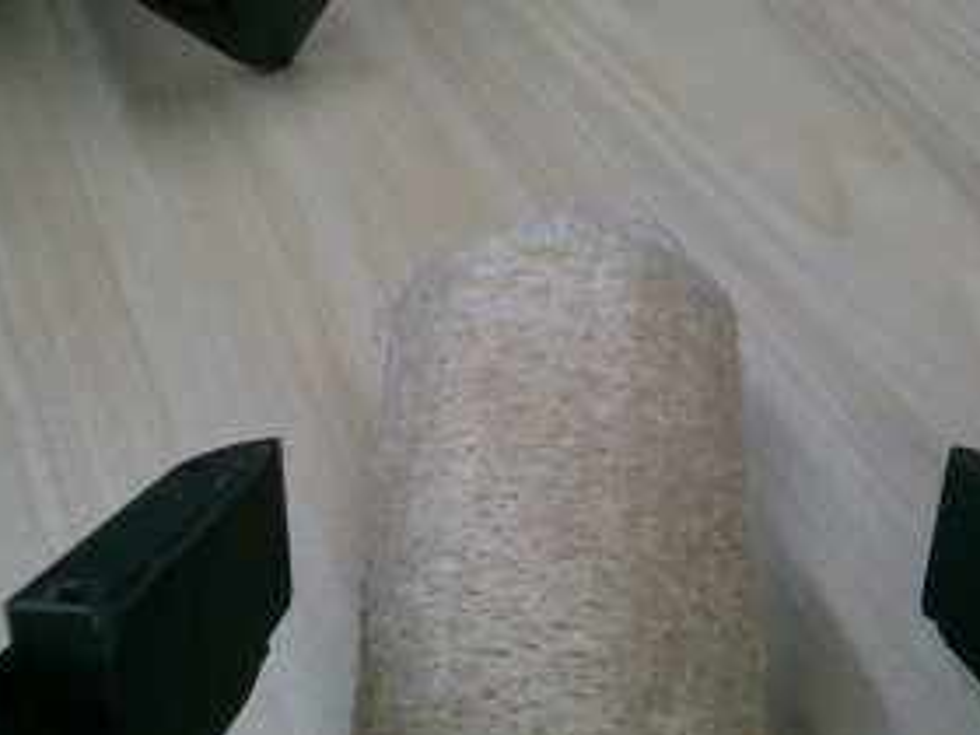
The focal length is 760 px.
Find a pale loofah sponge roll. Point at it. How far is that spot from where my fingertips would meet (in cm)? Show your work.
Where the fingertips would meet: at (591, 464), depth ≈ 11.2 cm
Pale loofah sponge roll: at (561, 691), depth ≈ 7.0 cm
Ahead = object depth - fingertip depth = 7.0 - 11.2 = -4.2 cm
Right of the fingertips ≈ -0.6 cm
Down from the fingertips ≈ 1.9 cm
Total distance = √(ahead² + right² + down²) = √((-4.2)² + (-0.6)² + 1.9²) = 4.6 cm
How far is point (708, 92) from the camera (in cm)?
16.8
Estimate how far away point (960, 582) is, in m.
0.09
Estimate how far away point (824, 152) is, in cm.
15.9
